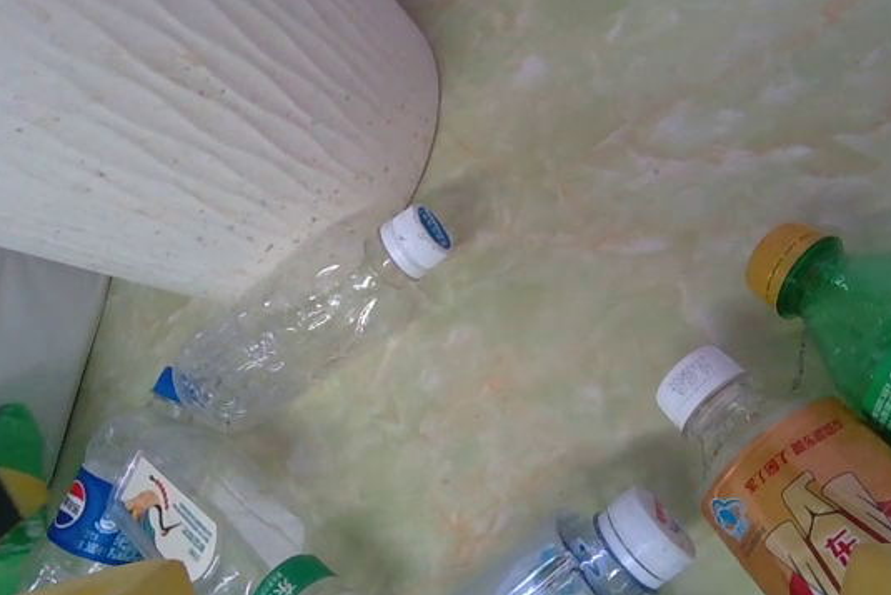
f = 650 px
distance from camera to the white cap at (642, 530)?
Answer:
Around 21 centimeters.
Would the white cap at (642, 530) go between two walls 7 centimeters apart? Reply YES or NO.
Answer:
YES
